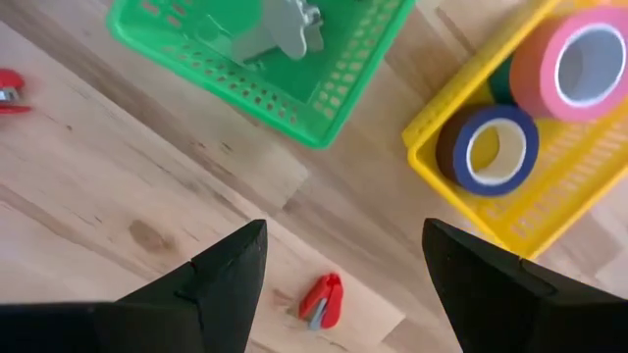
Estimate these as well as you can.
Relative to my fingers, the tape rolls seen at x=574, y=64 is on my right.
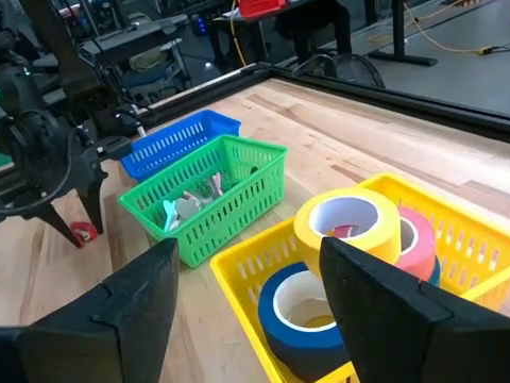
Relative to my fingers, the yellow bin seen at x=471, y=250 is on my right.
